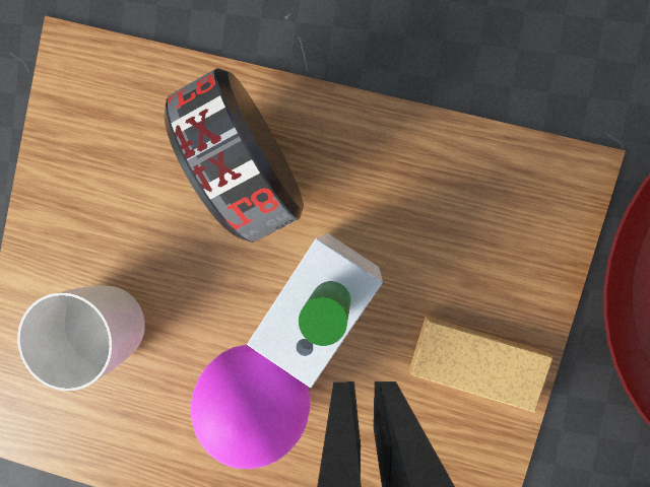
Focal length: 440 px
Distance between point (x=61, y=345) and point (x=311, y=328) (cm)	19.5
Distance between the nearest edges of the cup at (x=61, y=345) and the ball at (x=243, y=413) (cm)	4.9
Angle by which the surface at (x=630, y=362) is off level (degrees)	36
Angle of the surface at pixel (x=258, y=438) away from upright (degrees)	67
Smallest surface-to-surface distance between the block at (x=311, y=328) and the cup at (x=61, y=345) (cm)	8.1
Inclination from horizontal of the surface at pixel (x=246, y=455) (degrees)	26
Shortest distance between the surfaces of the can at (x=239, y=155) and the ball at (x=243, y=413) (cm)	5.9
